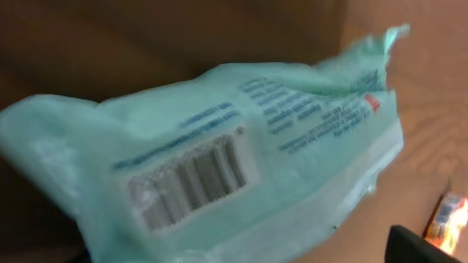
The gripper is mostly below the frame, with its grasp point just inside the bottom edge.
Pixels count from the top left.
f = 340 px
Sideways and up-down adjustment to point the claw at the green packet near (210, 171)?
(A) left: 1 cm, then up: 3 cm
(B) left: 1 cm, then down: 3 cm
A

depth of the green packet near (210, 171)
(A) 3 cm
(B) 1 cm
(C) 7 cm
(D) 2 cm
C

